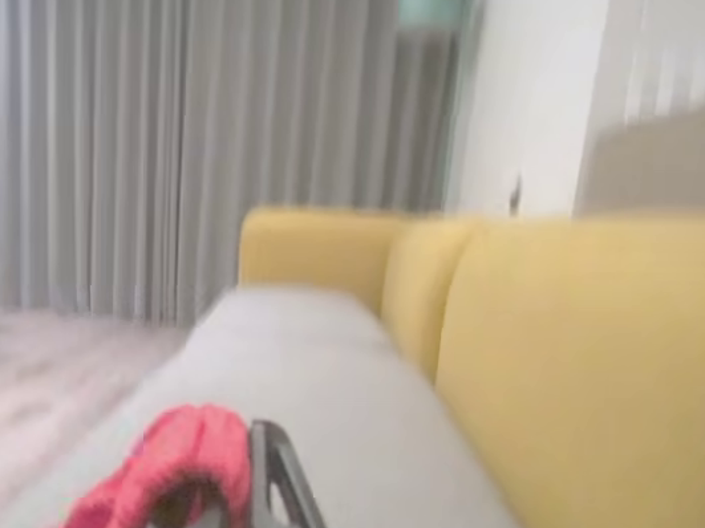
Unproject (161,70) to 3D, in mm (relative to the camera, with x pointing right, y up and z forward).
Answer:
(-1004, 1007, 3545)

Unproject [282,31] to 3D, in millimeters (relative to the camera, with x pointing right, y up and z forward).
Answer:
(-372, 1159, 3563)

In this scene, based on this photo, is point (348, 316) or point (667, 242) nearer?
point (667, 242)

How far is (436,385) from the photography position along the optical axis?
1500 mm

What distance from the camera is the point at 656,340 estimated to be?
0.61 m

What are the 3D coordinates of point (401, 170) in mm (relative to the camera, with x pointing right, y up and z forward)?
(235, 465, 3630)

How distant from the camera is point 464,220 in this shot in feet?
5.70

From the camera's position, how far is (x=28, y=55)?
351.1 centimetres

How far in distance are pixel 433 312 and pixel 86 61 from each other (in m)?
2.75

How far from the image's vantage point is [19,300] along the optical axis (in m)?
3.56

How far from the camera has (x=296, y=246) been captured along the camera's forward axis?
2.83 meters

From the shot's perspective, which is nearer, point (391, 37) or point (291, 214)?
point (291, 214)

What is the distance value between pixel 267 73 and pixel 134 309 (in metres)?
1.43

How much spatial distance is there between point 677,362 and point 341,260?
223.8 cm

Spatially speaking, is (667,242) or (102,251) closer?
(667,242)

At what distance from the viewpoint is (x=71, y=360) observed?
252.1cm

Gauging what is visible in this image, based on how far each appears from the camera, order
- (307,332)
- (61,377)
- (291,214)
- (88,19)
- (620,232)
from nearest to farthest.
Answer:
1. (620,232)
2. (307,332)
3. (61,377)
4. (291,214)
5. (88,19)

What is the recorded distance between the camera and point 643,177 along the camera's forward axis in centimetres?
144.6

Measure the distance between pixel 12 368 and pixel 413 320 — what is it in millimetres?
1555

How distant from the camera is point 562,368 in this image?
802 millimetres

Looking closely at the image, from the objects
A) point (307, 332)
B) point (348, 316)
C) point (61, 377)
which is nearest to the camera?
point (307, 332)

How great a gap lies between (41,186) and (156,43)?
977 mm

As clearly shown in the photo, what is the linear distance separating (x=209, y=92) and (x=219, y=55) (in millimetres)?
187
